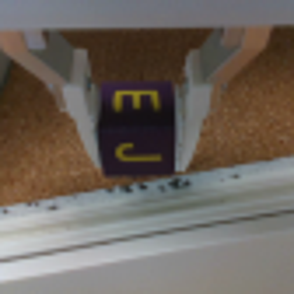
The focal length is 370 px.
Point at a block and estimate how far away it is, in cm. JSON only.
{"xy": [134, 127], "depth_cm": 17.0}
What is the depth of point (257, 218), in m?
0.214
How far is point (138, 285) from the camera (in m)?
0.222
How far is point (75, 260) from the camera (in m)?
0.207
